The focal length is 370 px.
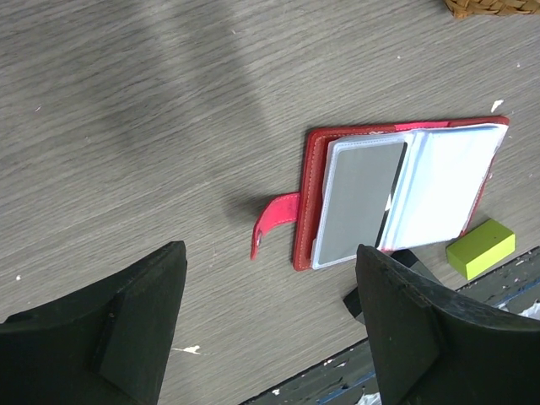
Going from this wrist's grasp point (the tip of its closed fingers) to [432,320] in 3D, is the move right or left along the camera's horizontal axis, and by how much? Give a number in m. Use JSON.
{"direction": "right", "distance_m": 0.035}

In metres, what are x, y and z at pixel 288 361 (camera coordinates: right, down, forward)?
(0.016, 0.141, 0.322)

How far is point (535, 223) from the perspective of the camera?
0.350 m

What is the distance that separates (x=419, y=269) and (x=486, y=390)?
24.6 cm

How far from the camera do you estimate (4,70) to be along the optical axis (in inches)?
5.81

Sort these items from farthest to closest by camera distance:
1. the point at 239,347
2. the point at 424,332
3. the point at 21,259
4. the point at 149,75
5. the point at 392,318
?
the point at 239,347, the point at 21,259, the point at 149,75, the point at 392,318, the point at 424,332

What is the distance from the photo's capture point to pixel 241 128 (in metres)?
0.196

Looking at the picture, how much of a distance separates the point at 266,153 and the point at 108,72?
0.291 ft

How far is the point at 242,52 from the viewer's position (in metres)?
0.175

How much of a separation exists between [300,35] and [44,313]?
0.162 metres

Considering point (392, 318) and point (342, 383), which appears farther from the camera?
point (342, 383)

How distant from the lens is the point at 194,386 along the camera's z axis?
11.62 inches

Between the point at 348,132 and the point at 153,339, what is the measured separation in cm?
15.5

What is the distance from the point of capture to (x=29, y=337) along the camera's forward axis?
56 mm

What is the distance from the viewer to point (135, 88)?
16.7cm

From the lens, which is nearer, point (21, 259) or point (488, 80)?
point (21, 259)

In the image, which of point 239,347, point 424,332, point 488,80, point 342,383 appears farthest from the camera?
point 342,383

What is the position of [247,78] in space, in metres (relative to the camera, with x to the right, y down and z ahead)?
(-0.011, -0.062, 0.183)

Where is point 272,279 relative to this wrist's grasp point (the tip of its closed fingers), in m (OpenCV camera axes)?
(0.002, 0.037, 0.114)

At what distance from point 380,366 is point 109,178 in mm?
150

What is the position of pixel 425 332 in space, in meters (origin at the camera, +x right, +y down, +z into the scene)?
(0.035, 0.029, 0.080)

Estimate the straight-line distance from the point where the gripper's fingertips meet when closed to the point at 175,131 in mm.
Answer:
80

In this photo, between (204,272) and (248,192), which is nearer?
(248,192)

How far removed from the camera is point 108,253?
8.11 inches

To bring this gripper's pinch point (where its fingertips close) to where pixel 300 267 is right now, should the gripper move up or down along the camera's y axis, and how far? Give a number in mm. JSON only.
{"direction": "down", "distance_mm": 27}

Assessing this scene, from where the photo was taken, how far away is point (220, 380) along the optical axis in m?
0.304

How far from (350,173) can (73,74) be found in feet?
0.500
